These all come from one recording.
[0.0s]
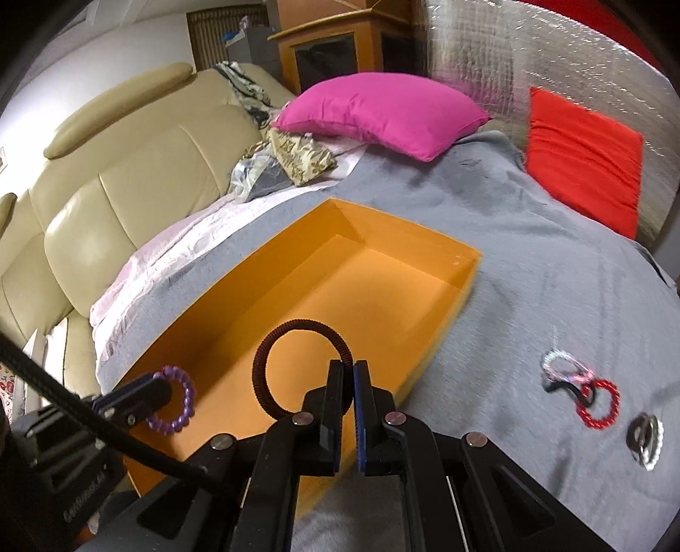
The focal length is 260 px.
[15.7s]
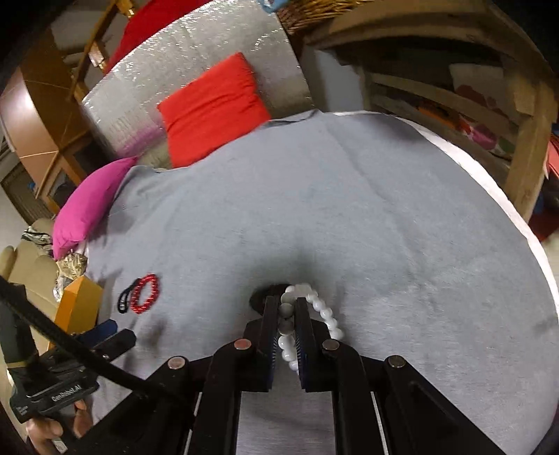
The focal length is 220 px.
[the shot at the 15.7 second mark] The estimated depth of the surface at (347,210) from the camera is 22.4cm.
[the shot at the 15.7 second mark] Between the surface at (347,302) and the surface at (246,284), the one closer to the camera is the surface at (347,302).
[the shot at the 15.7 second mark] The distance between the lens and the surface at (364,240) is 19.4cm.
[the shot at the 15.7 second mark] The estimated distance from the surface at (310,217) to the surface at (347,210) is 4.3cm.
